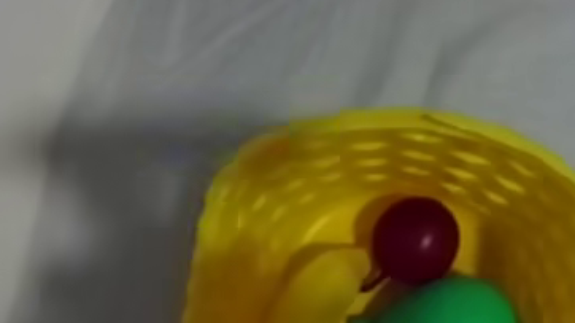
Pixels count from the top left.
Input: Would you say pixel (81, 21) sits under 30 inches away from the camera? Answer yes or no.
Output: yes
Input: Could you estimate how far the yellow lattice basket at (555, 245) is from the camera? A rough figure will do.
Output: 11 inches
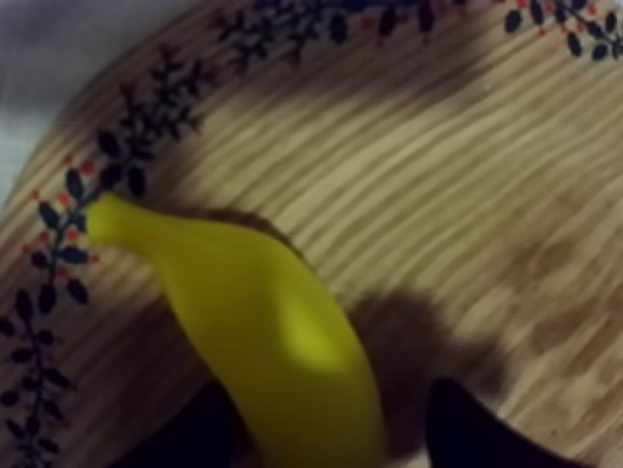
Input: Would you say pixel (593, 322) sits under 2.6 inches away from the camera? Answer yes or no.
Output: no
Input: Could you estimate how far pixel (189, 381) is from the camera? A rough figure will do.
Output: 5 inches
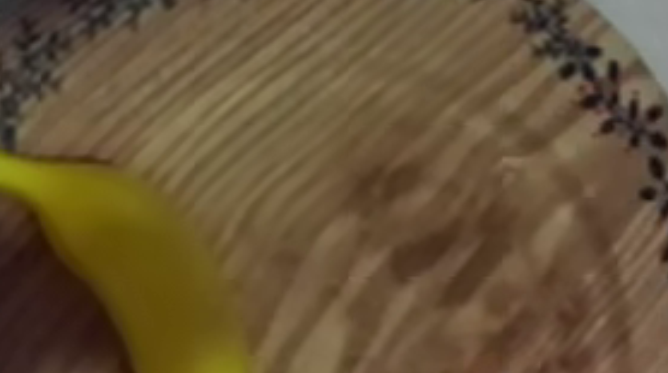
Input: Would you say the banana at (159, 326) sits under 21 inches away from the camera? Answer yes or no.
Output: yes
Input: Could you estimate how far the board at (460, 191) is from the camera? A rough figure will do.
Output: 13 inches
